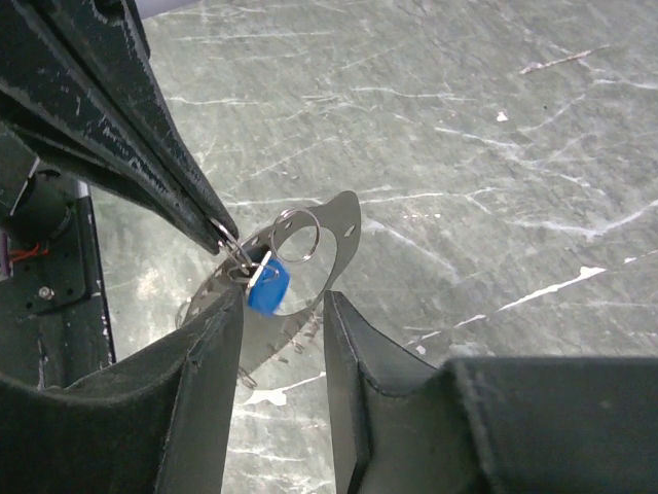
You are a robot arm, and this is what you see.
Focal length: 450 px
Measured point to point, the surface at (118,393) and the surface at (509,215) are 416 mm apart.
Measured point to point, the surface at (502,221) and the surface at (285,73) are 289 mm apart.
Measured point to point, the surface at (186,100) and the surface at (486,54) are 344 mm apart.
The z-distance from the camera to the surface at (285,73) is 512 mm.
